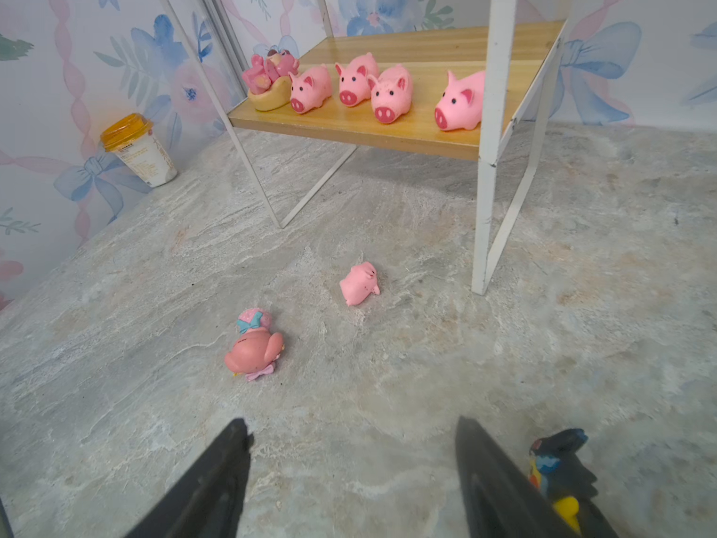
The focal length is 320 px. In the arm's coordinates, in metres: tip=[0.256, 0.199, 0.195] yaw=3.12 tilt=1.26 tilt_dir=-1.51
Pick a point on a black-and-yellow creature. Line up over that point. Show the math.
Black-and-yellow creature: pixel (559, 471)
Going straight down, the gripper lands at: (417, 526)
Offset right in the picture ≈ 0.091 m
Offset up in the picture ≈ 0.018 m
Picture right, in the arm's axes = (cos(yaw), sin(yaw)) = (cos(3.12), sin(3.12)) = (-1.000, 0.022)
Picture up, in the arm's axes = (-sin(yaw), cos(yaw)) = (-0.022, -1.000)
Move = offset right × picture right + offset up × picture up = 0.091 × (-1.000, 0.022) + 0.018 × (-0.022, -1.000) = (-0.091, -0.016) m
New position = tip + move = (0.256, 0.199) + (-0.091, -0.016) = (0.165, 0.183) m
Distance to move = √((-0.091)² + (-0.016)²) = 0.092 m
Lined up already (within 0.02 m)? 0.092 ≥ 0.02, so no
